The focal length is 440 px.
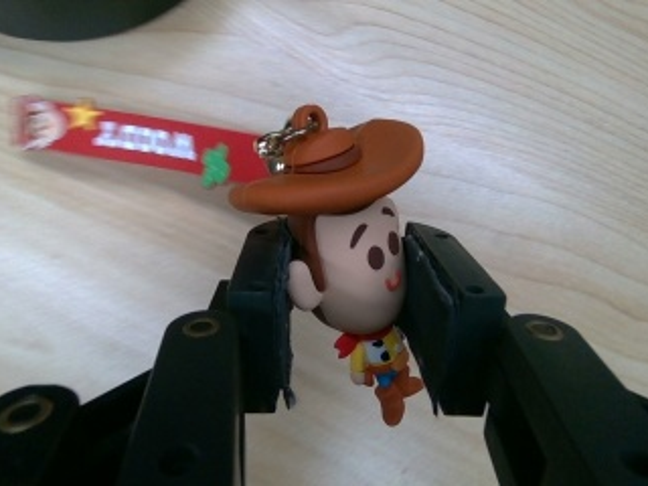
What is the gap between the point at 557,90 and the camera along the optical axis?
0.18 metres

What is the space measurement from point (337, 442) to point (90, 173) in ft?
0.45

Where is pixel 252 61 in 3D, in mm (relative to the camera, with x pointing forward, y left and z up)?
(164, 27, 68)

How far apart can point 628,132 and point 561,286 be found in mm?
68

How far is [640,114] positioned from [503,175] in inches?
2.48

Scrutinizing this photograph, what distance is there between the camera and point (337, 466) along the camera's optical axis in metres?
0.17

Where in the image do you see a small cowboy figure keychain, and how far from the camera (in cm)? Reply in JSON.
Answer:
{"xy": [353, 248], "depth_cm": 9.2}

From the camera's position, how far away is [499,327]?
7.6 centimetres

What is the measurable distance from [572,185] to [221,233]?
0.14 m

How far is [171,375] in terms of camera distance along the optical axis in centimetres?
6.0

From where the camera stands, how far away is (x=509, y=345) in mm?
72

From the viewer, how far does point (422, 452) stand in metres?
0.17

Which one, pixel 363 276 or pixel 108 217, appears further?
pixel 108 217

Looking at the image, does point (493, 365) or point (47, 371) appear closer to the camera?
point (493, 365)

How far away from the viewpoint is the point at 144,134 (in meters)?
0.15

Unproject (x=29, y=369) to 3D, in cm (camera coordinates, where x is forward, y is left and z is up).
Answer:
(15.6, 10.7, -4.6)

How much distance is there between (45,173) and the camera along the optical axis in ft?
0.52

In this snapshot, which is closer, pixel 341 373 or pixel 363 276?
pixel 363 276
